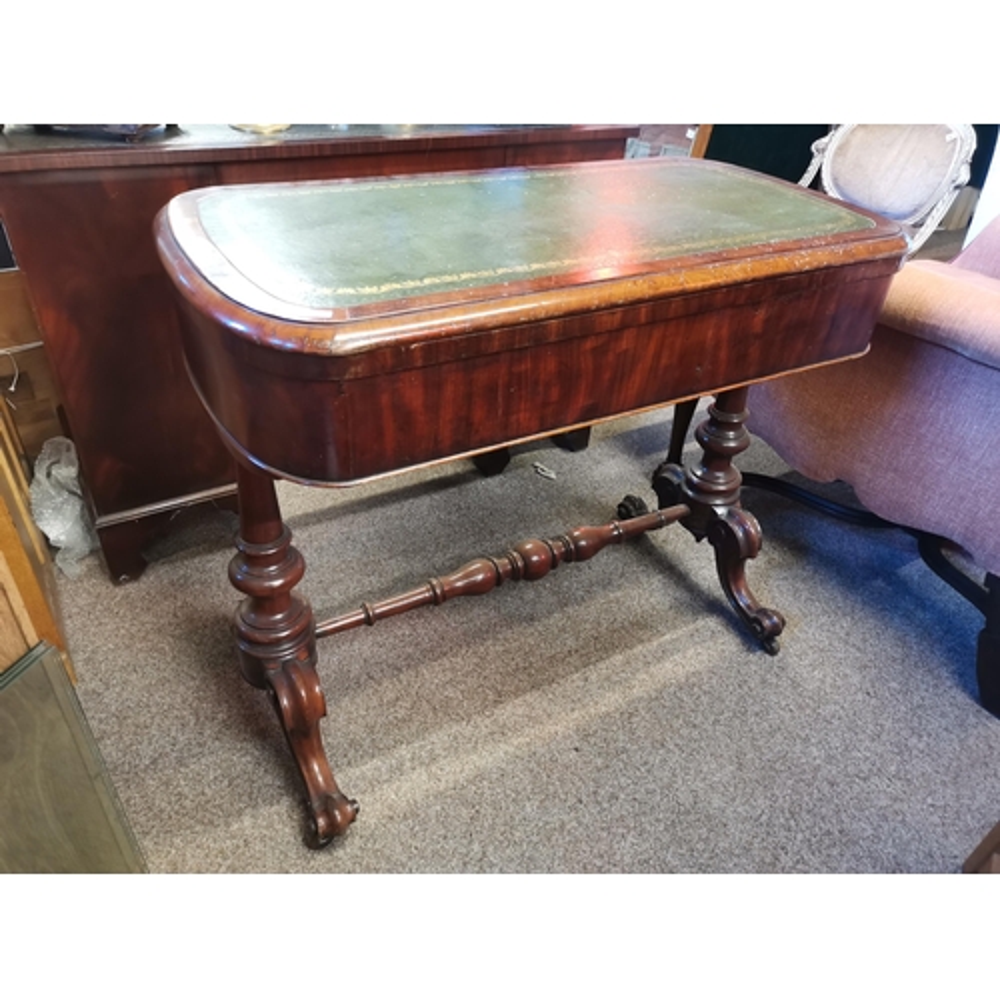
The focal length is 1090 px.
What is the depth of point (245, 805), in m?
1.496
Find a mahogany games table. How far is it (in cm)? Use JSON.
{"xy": [499, 357], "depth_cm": 115.8}
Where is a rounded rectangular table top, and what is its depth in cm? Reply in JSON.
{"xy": [497, 237], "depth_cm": 128.5}
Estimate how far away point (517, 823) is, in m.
1.496
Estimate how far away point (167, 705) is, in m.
1.630
